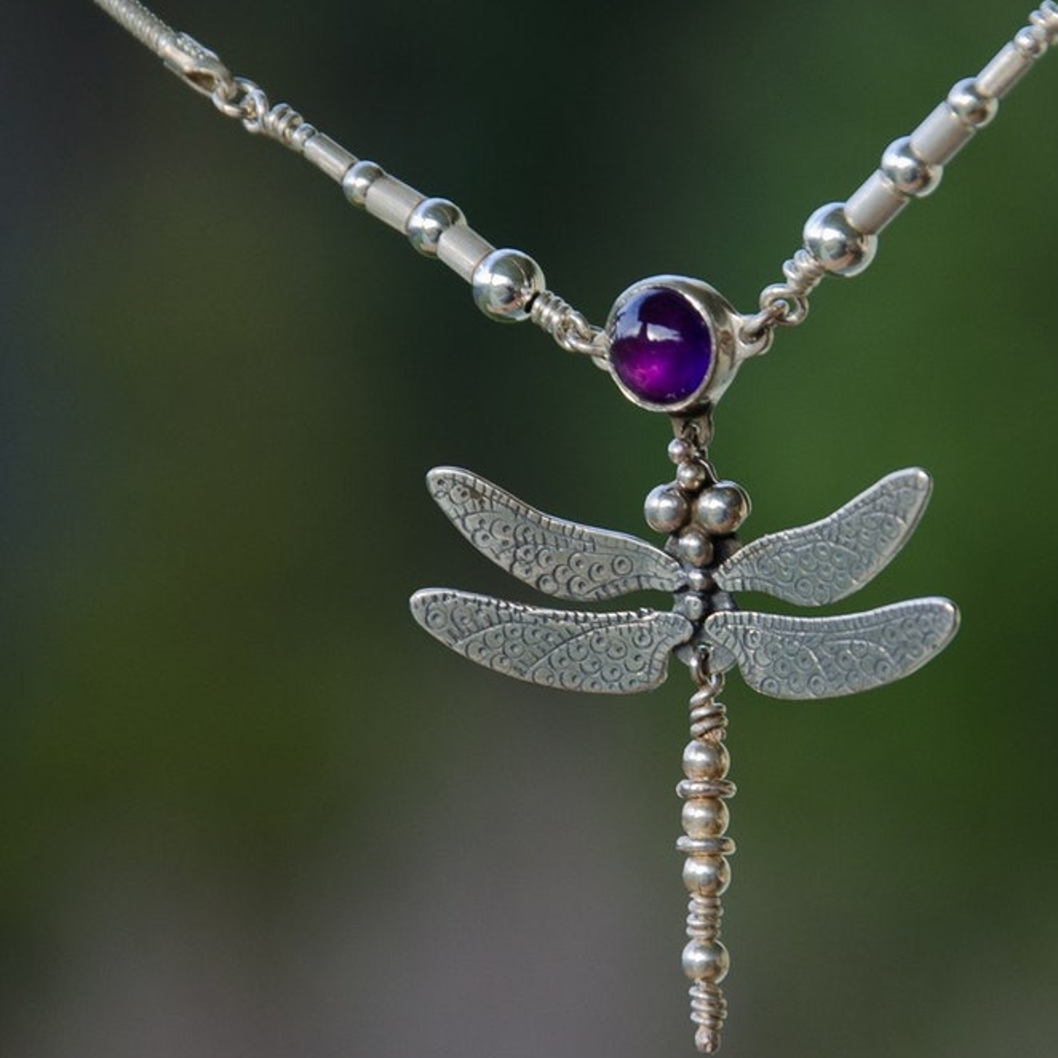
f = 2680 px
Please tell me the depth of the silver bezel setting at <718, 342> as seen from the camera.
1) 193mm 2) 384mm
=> 1
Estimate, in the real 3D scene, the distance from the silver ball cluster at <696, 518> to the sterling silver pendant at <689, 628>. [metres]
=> 0.008m.
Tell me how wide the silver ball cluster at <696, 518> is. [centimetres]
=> 0.7cm.
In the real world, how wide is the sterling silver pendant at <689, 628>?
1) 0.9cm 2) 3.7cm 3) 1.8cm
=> 2
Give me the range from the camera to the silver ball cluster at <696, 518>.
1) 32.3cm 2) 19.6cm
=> 2
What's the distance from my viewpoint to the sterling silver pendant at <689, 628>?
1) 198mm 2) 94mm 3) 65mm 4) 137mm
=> 1
